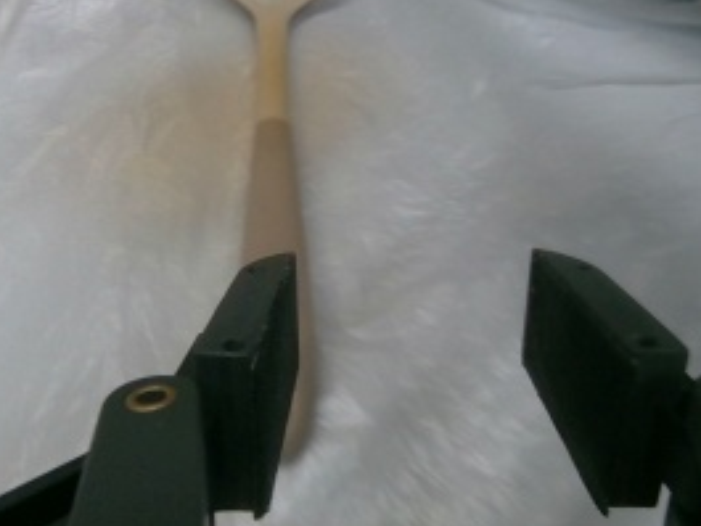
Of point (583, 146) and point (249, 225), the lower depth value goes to point (249, 225).
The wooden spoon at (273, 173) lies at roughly 0.21 m from the camera.
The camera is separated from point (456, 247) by 0.20 m.
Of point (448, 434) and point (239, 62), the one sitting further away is point (239, 62).
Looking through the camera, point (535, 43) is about 0.29 m away.
